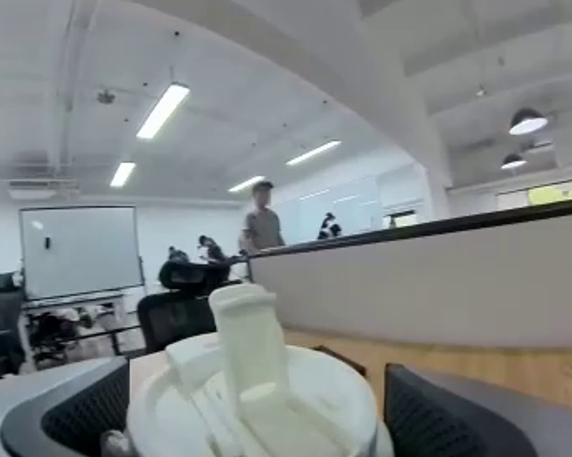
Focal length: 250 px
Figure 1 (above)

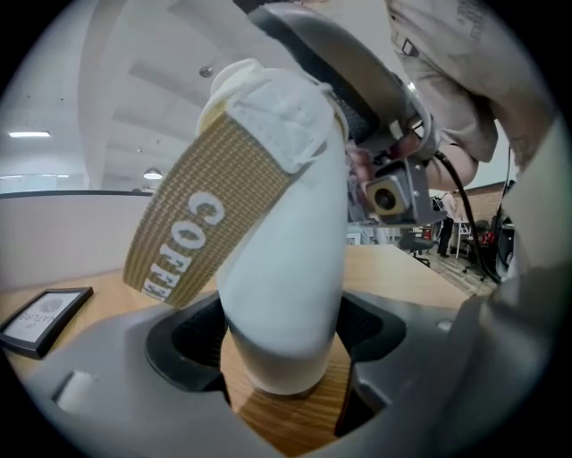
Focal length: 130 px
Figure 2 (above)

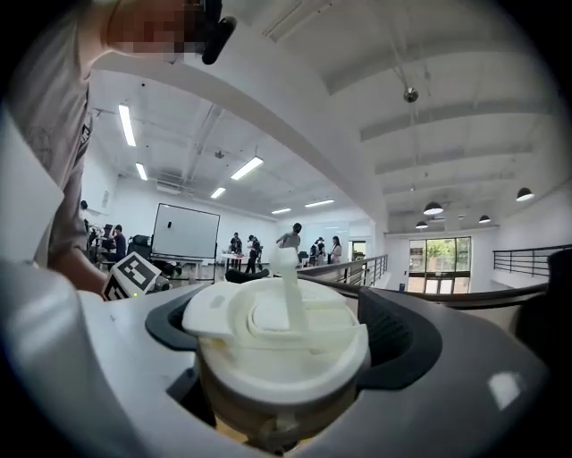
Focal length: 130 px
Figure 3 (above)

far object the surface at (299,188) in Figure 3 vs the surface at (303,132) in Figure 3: surface at (299,188) in Figure 3
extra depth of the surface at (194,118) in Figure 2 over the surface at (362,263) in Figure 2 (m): 2.38
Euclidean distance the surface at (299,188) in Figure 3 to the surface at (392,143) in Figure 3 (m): 3.72
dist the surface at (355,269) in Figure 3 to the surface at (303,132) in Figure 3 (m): 2.35
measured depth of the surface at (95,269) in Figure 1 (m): 2.10
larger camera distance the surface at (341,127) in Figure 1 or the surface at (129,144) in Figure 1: surface at (341,127) in Figure 1
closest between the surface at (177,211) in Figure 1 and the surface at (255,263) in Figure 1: surface at (255,263) in Figure 1
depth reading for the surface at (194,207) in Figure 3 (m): 5.12
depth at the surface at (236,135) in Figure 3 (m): 2.81
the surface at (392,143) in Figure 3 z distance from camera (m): 2.48
